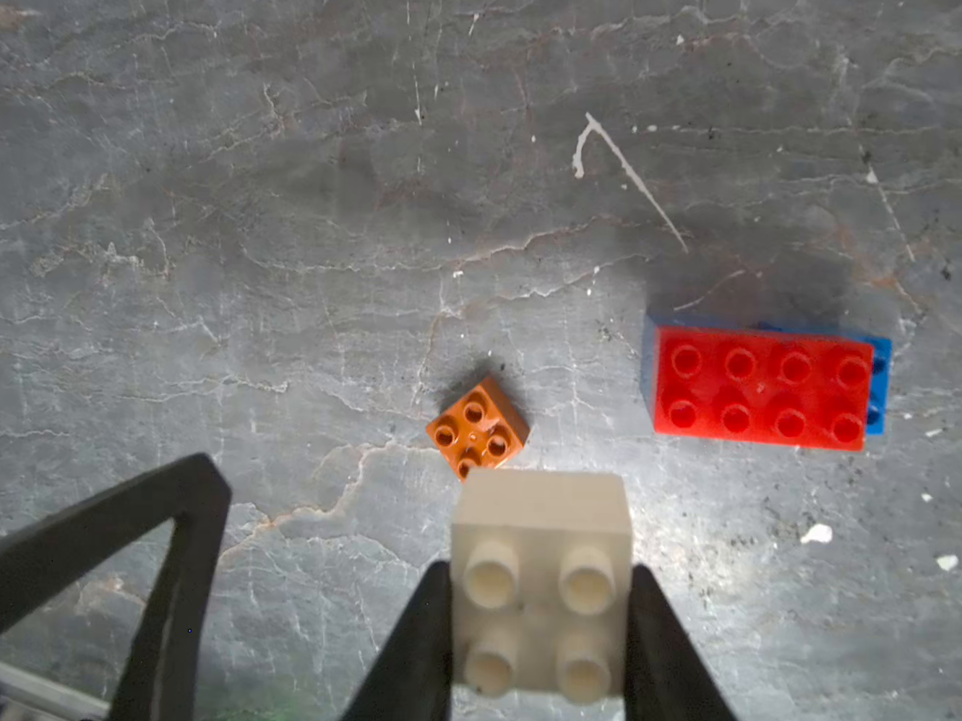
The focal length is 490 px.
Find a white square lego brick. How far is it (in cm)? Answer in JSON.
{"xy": [542, 527], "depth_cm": 8.2}
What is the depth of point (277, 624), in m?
0.239
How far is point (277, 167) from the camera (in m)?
0.221
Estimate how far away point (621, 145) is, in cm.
20.3
